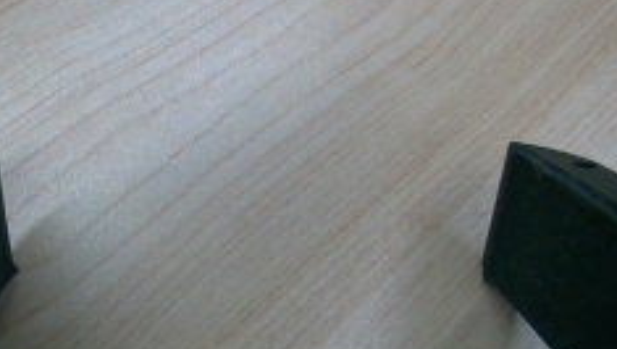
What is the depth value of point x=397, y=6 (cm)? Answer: ~13.0 centimetres
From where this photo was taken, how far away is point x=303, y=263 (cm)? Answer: ~10.3 centimetres
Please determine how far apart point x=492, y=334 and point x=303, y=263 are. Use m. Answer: ~0.034 metres
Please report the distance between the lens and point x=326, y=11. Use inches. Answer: ~5.0 inches
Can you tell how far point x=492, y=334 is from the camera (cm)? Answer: ~10.3 centimetres
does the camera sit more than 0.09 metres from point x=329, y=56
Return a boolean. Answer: true
